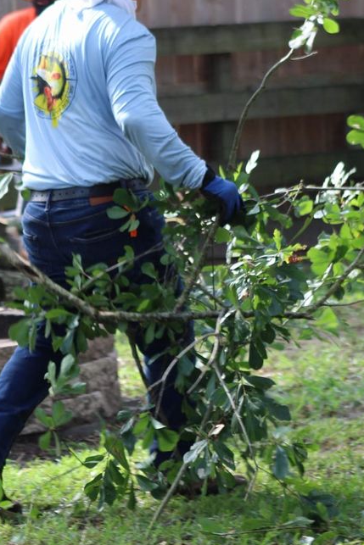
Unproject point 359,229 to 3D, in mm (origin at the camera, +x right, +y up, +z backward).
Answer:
(596, 145, -9206)

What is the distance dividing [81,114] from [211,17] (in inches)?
400

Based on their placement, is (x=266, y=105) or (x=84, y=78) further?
(x=266, y=105)

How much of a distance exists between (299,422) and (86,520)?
7.97 ft

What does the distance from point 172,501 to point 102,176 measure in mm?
1132

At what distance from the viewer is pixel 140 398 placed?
12.7m

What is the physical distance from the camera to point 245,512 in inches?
356

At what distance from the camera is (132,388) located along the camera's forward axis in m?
13.1

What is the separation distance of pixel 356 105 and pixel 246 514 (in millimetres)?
11034

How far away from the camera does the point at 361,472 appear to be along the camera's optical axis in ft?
32.2

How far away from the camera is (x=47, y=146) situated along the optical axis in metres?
9.40

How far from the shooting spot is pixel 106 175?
9.23 m

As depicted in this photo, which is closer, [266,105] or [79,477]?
[79,477]

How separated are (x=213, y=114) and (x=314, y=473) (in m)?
9.10

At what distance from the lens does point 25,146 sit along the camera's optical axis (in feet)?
34.0

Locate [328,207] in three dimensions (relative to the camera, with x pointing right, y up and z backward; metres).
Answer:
(0.50, 0.22, -9.26)

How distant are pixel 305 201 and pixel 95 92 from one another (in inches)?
31.4

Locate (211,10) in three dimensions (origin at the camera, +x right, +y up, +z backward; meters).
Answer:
(0.21, 1.85, -19.31)

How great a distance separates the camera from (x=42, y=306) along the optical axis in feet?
30.7

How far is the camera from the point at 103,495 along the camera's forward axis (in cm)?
904

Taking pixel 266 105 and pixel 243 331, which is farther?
pixel 266 105
